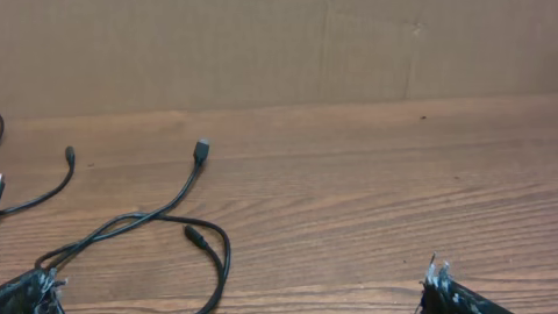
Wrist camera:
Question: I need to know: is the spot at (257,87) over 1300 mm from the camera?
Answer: no

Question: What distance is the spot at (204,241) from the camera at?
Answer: It's 337 mm away.

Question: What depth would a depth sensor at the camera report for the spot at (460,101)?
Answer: The depth is 646 mm.

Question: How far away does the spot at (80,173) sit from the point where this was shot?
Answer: Around 439 mm.

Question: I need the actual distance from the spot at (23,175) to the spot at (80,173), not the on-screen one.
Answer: Looks like 71 mm.

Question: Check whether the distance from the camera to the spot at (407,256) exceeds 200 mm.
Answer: yes

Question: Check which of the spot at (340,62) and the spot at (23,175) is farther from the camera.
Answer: The spot at (340,62) lies farther out.

